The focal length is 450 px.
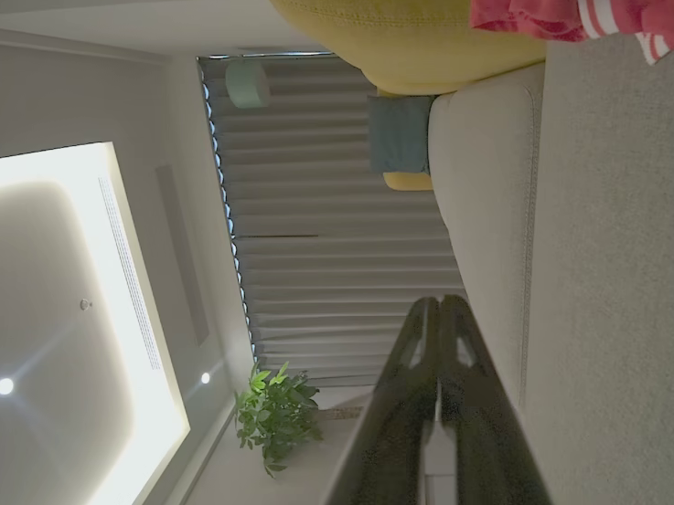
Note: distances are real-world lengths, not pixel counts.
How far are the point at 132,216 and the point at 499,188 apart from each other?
3.056m

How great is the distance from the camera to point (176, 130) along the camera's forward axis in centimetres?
384.2

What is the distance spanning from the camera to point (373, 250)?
4.027 metres

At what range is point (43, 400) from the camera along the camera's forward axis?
2.314 m

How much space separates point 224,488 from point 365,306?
1.788 meters

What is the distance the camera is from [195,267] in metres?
3.975

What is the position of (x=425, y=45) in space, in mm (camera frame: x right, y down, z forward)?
(107, -251, 544)

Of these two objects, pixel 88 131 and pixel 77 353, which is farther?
pixel 88 131

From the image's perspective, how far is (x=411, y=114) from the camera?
8.917 ft

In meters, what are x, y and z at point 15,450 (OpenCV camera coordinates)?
(-1.334, 0.837, 2.118)

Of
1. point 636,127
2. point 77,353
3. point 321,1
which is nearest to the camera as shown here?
point 636,127

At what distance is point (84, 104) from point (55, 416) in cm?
176.9

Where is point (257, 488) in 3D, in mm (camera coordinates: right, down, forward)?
(-553, 1664, 3267)

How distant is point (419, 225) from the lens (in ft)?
12.856

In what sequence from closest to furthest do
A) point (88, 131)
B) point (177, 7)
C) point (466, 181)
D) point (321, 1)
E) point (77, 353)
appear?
1. point (321, 1)
2. point (466, 181)
3. point (177, 7)
4. point (77, 353)
5. point (88, 131)

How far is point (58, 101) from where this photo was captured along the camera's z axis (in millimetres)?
2813

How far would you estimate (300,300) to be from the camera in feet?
13.843

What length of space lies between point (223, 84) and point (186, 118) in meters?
0.388

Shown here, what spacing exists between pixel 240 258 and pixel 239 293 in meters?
0.303

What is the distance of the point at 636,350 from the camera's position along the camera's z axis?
0.191m

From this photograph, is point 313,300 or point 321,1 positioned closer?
point 321,1

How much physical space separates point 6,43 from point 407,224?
8.845 ft
